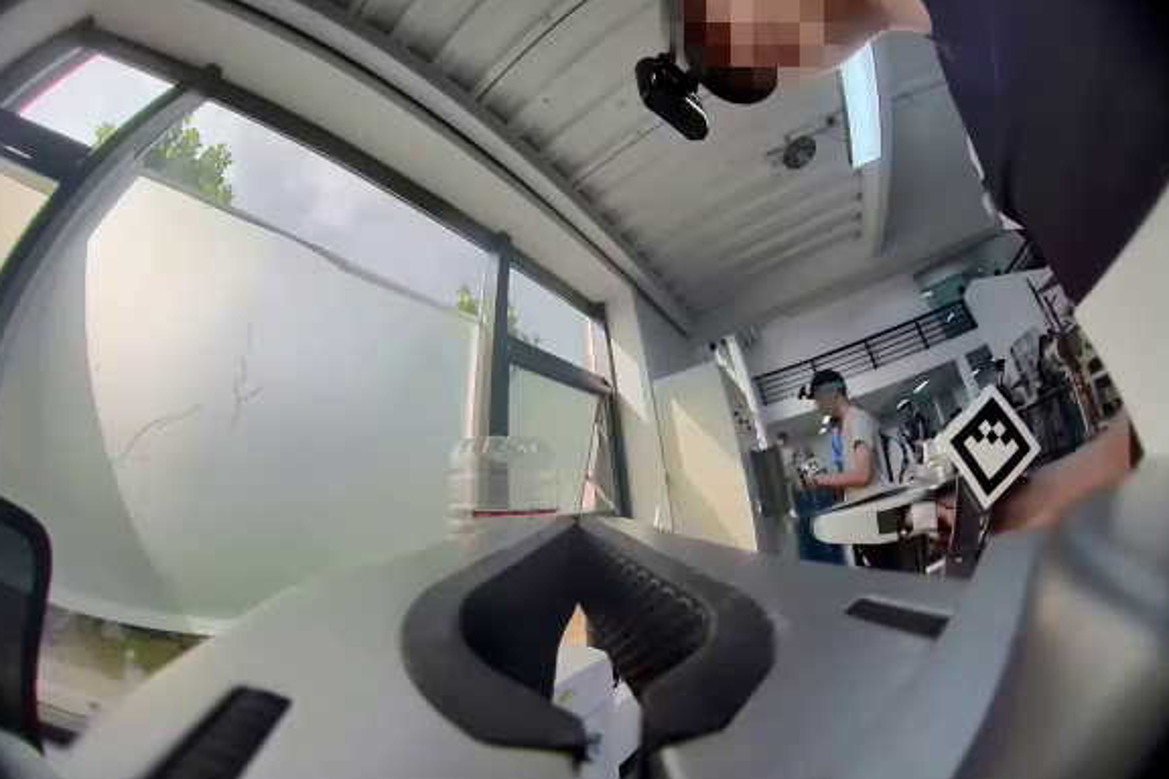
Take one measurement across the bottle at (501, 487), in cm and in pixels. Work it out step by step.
Physical size ~ 22.0 cm
Edge pixels: (449, 487), (559, 487)
Size in pixels = 559 - 449 = 110 px
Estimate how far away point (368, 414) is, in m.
0.879
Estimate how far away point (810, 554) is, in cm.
229.3
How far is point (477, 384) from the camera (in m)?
1.247
